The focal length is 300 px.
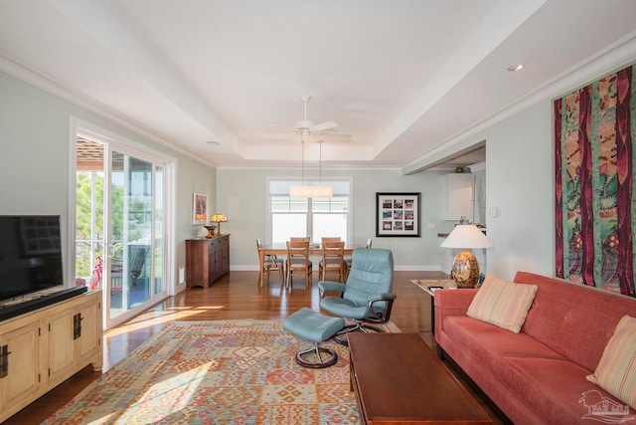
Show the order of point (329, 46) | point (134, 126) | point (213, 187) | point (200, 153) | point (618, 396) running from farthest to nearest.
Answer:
1. point (213, 187)
2. point (200, 153)
3. point (134, 126)
4. point (329, 46)
5. point (618, 396)

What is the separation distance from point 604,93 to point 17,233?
4.38 m

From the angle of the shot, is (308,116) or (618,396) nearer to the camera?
(618,396)

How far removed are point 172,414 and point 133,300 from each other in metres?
2.61

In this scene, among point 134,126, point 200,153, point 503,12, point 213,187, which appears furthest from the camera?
point 213,187

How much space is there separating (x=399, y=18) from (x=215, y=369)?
325 cm

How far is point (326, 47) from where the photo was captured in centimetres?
264

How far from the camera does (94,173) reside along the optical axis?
4.60 meters

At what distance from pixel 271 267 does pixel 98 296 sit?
3352 mm

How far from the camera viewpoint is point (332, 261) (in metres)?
5.84

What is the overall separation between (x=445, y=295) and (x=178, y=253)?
4.39 meters

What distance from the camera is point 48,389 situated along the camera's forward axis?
7.16 feet

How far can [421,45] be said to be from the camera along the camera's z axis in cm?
260

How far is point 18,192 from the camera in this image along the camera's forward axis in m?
2.41

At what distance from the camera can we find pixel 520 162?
3162 millimetres

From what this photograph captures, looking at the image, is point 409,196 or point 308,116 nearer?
point 308,116

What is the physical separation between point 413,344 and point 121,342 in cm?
302

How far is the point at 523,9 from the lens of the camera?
1808 millimetres

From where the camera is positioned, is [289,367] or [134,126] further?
[134,126]

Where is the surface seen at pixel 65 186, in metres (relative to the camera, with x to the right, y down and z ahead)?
(-2.36, -0.24, 2.84)

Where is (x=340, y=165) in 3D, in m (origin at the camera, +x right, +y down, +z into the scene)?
(0.52, -1.09, 7.14)

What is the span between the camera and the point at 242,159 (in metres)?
6.52

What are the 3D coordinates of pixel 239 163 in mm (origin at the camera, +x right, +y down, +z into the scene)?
(-1779, -1111, 6957)
